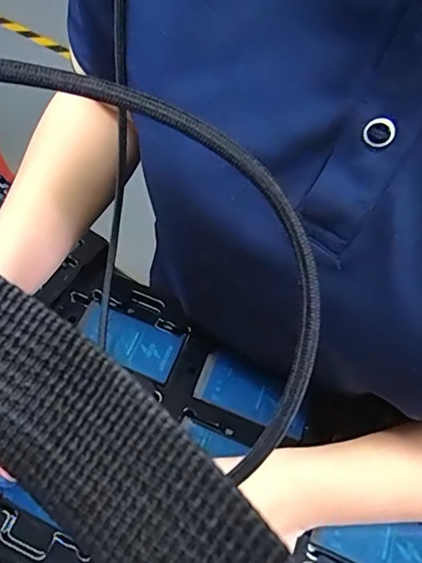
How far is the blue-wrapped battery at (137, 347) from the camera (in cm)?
40.9
